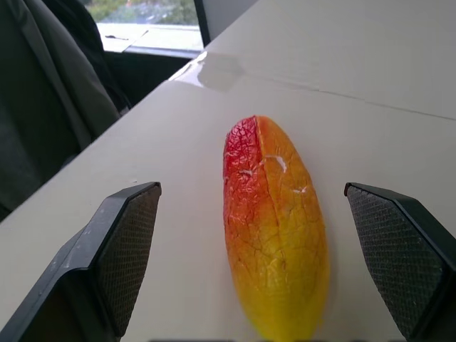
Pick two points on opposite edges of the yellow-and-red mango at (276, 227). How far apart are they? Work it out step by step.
Actual span ≈ 4.7 cm
Opposite edges: (225, 235), (323, 221)
Span in pixels = √((323 − 225)² + (235 − 221)²) = 99 px
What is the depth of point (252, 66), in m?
0.306
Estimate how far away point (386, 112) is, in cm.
22.5
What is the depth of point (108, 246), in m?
0.063
